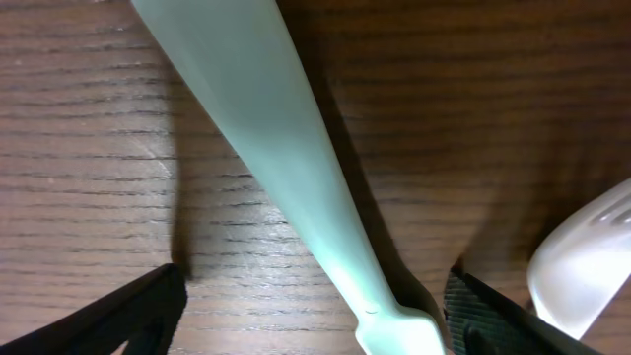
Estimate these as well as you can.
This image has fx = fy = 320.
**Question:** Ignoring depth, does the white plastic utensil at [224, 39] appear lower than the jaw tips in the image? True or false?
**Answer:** false

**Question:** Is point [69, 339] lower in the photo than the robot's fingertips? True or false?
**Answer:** true

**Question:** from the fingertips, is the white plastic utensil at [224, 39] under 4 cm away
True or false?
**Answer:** false

